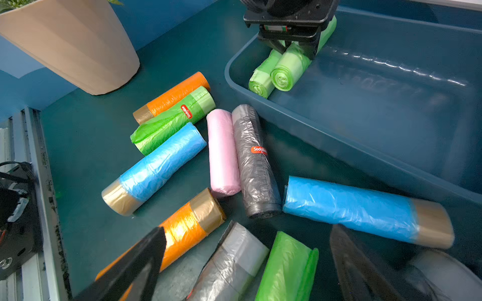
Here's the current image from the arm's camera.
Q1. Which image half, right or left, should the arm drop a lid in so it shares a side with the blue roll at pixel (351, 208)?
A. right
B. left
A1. A.

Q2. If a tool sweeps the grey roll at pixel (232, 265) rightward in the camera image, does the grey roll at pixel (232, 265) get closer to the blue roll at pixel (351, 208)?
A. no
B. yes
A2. B.

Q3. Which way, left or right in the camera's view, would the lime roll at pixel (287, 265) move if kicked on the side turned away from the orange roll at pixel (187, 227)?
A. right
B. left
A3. B.

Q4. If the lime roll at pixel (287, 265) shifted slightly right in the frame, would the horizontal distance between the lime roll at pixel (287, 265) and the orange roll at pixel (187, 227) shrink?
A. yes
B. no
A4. B.

